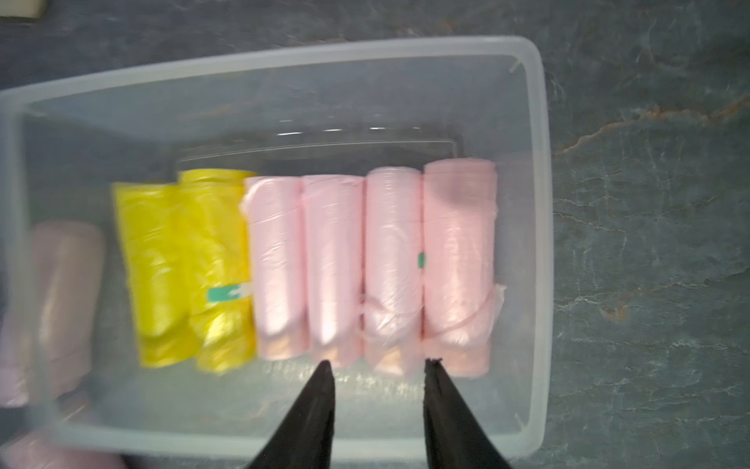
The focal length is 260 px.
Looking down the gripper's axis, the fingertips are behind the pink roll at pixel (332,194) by 3.9 inches.
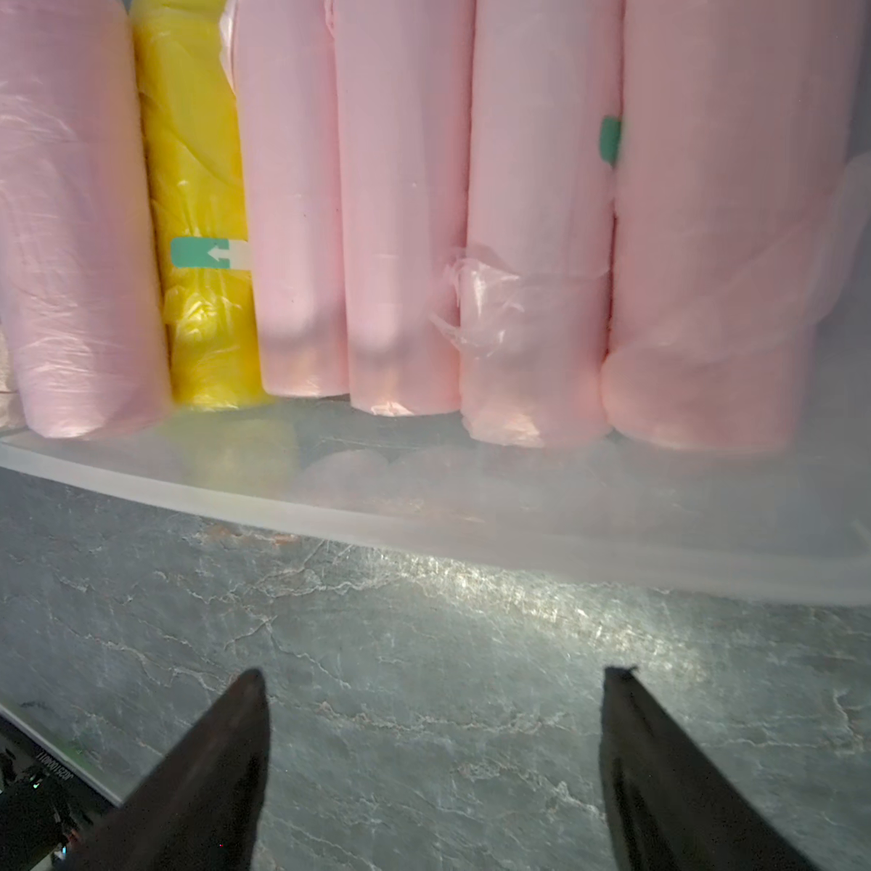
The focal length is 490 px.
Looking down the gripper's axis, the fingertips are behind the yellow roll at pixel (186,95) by 5.1 inches.
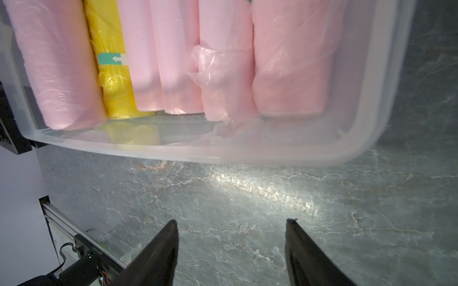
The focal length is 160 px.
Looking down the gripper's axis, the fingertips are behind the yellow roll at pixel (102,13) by 4.5 inches.
